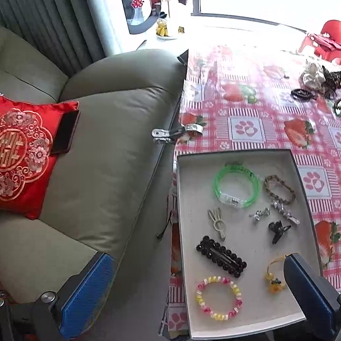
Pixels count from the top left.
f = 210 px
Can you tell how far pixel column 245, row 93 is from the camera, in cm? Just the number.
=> 45.6
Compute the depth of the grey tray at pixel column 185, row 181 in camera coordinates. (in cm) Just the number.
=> 35.4
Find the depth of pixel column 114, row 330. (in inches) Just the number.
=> 26.9
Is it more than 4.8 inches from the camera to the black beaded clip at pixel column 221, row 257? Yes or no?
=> Yes
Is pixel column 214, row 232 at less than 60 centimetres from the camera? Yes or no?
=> Yes
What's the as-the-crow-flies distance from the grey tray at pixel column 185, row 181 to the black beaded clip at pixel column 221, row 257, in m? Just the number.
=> 0.143
